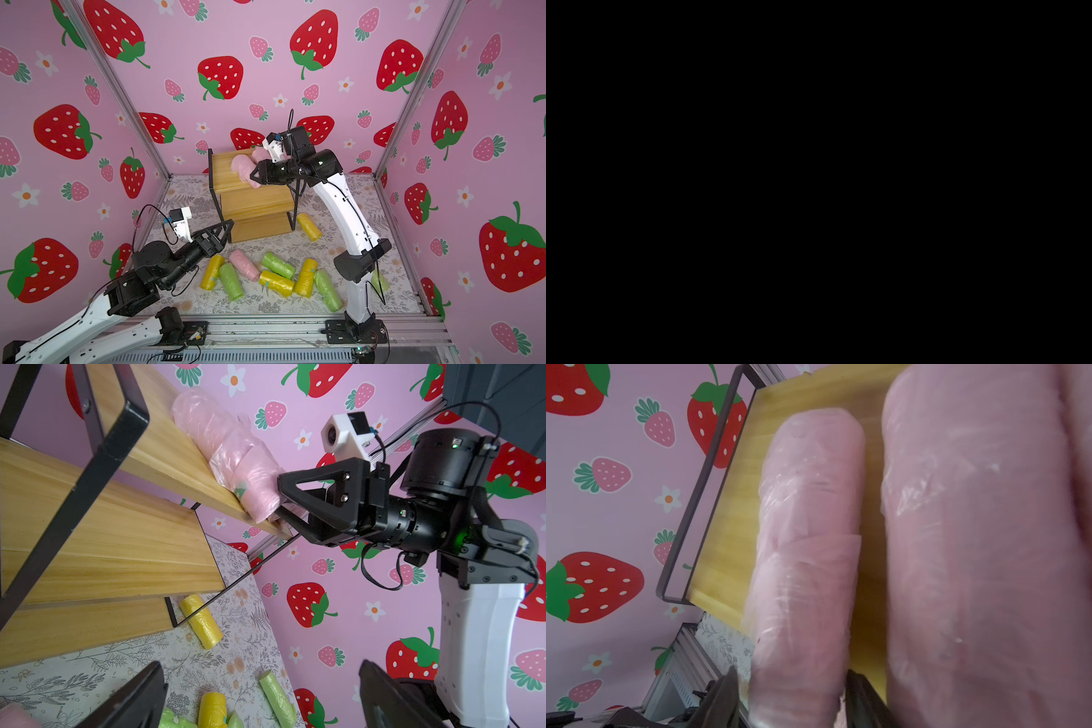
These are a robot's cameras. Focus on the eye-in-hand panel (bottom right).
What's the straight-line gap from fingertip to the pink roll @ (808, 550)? approx. 5.4 cm
